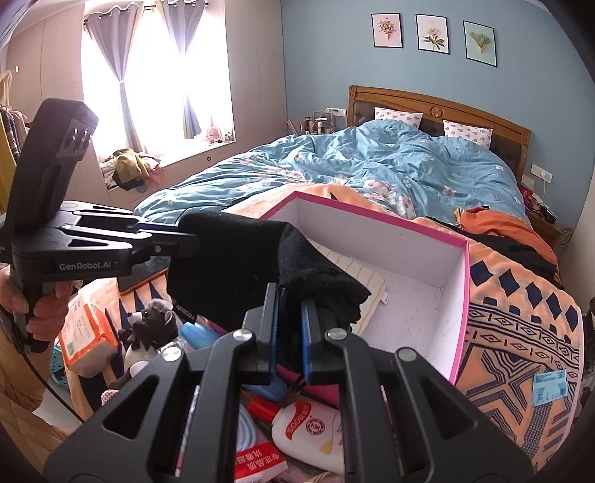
- can see the plush toy: Y
- distance from camera to point column 173, row 288: 17.8 cm
- deeper object, point column 140, row 303 vs the box near column 438, row 256: Point column 140, row 303
